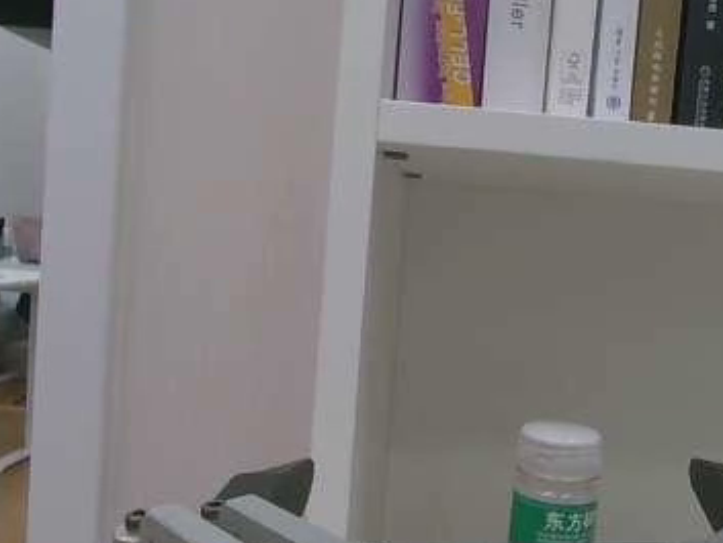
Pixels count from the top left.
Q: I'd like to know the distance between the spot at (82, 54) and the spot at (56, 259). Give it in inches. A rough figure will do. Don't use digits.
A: six inches
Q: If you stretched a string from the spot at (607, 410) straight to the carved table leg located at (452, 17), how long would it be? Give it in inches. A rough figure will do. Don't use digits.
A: not in the image
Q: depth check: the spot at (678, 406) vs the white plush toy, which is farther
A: not visible
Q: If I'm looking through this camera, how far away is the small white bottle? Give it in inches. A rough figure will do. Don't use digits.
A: fourteen inches
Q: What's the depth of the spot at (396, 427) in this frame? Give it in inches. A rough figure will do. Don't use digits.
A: twenty-three inches
